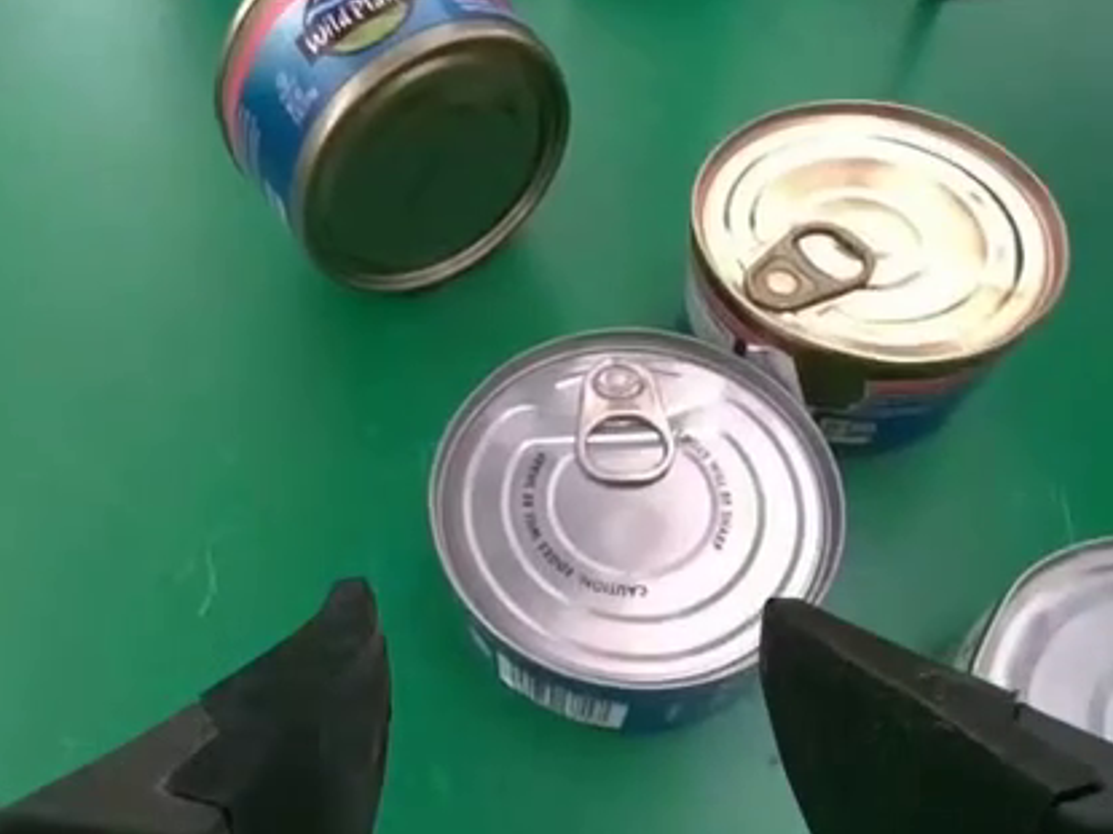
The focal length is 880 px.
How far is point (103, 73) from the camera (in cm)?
32.7
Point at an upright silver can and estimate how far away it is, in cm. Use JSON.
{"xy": [639, 516], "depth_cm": 18.4}
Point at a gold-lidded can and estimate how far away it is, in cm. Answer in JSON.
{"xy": [881, 248], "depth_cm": 20.3}
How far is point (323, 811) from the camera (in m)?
0.078
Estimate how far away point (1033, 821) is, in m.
0.058
